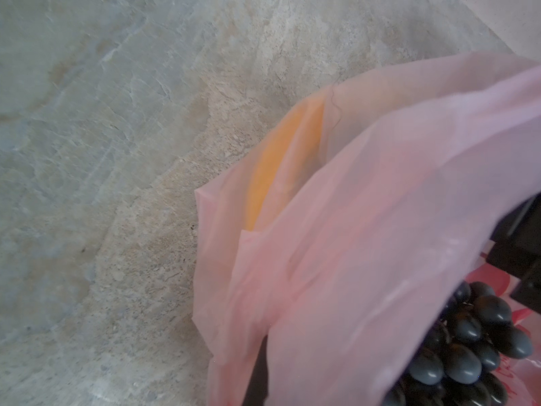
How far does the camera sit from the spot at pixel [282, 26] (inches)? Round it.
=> 8 in
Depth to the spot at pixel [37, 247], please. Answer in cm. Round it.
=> 11 cm
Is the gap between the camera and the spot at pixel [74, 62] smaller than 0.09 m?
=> no
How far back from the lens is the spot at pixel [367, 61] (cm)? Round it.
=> 22 cm
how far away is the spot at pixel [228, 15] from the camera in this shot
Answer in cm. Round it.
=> 18 cm
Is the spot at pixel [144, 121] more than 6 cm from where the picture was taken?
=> yes
